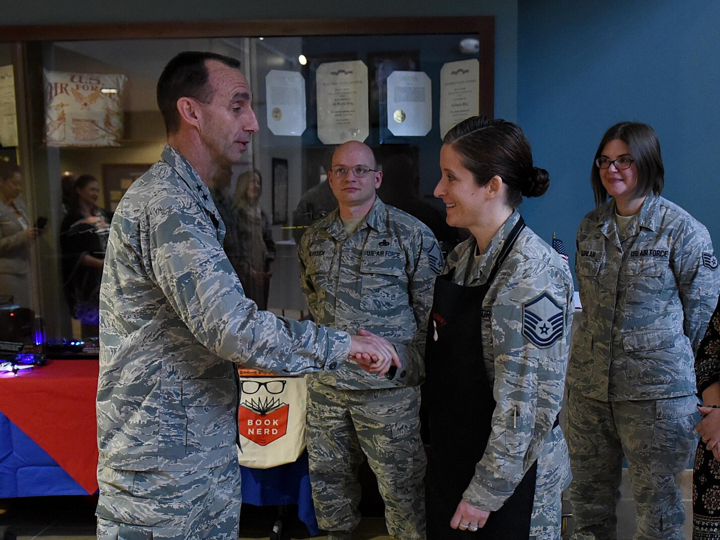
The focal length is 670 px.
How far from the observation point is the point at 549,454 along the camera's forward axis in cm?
169

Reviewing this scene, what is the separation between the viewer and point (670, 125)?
3641 mm

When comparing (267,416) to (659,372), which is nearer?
(659,372)

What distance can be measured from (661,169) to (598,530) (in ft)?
4.91

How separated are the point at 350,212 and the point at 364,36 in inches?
38.9

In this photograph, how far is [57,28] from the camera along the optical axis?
11.3 ft

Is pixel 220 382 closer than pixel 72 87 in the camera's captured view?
Yes

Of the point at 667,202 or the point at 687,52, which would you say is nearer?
the point at 667,202

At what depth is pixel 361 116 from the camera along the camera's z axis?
3.54 metres

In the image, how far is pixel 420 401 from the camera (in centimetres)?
303

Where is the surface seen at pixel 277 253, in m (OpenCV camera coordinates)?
(-0.44, -0.09, 3.60)

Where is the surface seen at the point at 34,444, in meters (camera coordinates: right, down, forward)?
(-1.52, 0.81, 3.16)

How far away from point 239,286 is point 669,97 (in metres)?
2.94

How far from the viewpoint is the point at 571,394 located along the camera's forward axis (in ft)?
9.19

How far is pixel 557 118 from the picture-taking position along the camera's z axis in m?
3.72

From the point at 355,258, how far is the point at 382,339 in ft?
3.61

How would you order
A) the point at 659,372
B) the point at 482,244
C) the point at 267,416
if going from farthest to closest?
the point at 267,416 > the point at 659,372 > the point at 482,244

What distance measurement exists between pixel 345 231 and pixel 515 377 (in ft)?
5.24

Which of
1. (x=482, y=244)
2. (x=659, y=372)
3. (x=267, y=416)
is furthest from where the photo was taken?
(x=267, y=416)

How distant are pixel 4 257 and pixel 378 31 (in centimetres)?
235

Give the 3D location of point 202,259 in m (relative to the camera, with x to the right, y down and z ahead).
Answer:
(-0.38, -0.02, 1.63)

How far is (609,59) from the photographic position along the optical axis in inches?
143

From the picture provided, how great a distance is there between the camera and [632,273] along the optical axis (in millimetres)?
2605
